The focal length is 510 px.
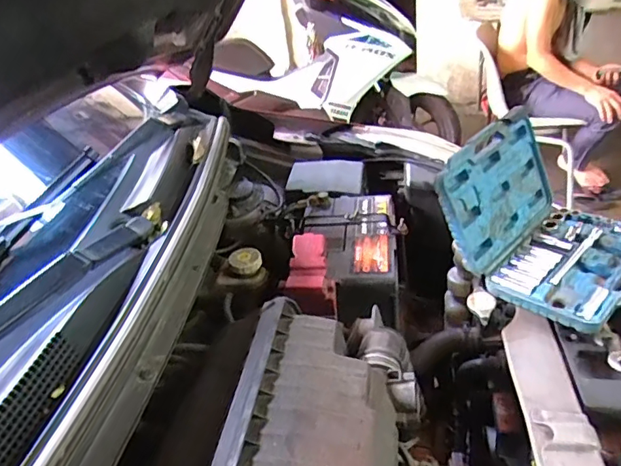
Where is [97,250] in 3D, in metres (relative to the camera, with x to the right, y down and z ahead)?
(-0.257, 0.021, 0.632)

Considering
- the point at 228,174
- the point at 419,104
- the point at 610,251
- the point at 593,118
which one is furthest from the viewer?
the point at 419,104

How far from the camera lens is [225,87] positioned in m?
2.16

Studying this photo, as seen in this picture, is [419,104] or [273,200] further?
[419,104]

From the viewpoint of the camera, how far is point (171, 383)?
2.345 feet

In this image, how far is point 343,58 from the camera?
2038 millimetres

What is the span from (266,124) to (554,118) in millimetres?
1509

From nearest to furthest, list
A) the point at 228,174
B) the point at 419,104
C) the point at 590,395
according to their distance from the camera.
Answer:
the point at 590,395 → the point at 228,174 → the point at 419,104

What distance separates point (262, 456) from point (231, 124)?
0.76 m

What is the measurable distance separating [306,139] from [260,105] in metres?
1.23

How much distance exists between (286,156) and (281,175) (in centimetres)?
4.1

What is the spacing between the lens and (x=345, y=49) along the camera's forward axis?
2013mm

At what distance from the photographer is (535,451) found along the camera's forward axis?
571 mm

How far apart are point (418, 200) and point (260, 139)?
1.181 feet

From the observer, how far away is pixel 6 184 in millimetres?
1689

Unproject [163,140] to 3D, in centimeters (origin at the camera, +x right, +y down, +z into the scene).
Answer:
(-25.2, -16.0, 89.8)

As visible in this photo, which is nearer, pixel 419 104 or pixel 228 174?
pixel 228 174

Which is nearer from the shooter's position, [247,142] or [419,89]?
[247,142]

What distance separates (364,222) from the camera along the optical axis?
84.7 cm

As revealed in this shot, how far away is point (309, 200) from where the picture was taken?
0.93 m

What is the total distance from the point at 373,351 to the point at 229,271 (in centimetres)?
33.9

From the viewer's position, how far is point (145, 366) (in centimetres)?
58.3

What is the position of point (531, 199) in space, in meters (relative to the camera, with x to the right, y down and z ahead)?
(0.386, -0.059, 0.874)
